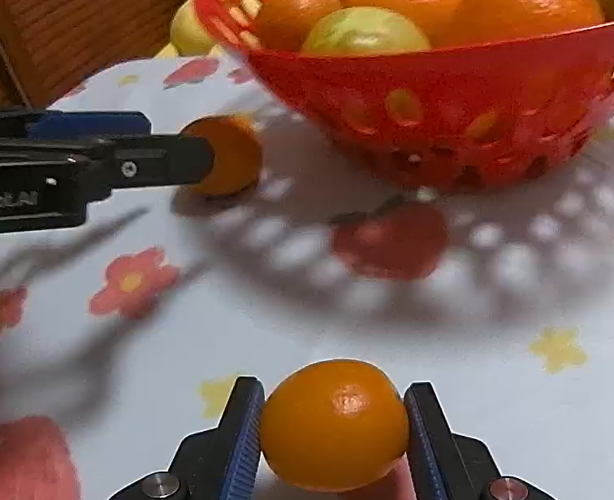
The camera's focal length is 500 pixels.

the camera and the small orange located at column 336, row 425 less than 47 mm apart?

No.

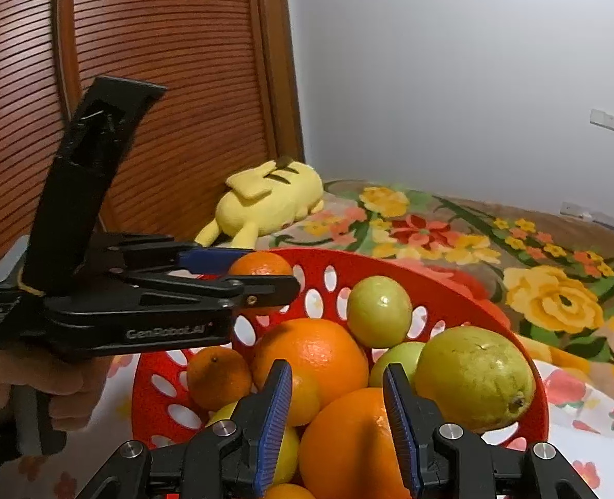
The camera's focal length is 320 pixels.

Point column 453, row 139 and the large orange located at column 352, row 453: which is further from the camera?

Farther: point column 453, row 139

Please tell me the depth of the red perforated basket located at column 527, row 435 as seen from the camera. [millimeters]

Somewhere near 102 mm.

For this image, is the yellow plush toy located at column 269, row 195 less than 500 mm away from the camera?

No.

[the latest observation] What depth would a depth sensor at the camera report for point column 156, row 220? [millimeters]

Around 839 mm.

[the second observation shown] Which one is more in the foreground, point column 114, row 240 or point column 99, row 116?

Point column 99, row 116 is closest.

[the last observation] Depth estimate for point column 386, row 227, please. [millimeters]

Somewhere near 1035 mm.

